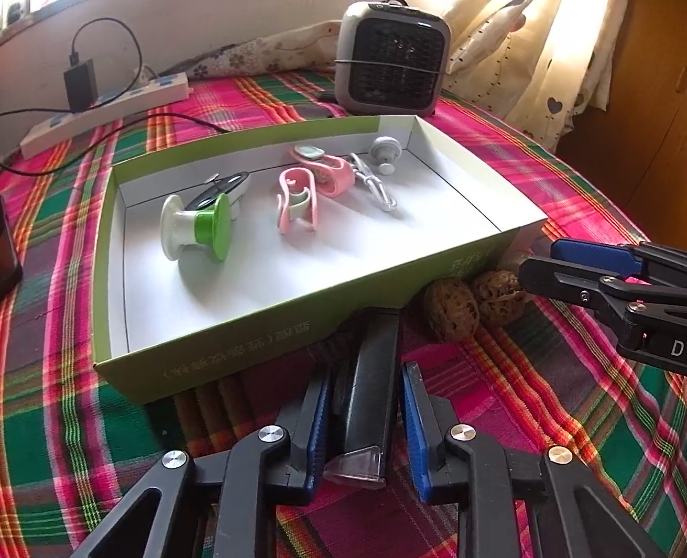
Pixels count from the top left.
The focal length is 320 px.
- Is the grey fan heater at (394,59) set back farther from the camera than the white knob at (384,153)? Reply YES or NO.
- YES.
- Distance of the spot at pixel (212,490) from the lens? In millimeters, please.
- About 61 millimeters.
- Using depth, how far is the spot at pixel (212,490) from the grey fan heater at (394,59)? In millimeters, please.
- About 361 millimeters.
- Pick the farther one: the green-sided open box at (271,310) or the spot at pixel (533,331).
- The spot at pixel (533,331).
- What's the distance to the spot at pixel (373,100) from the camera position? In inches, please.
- About 12.2 inches.
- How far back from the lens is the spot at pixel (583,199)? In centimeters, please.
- About 28.9 centimeters.
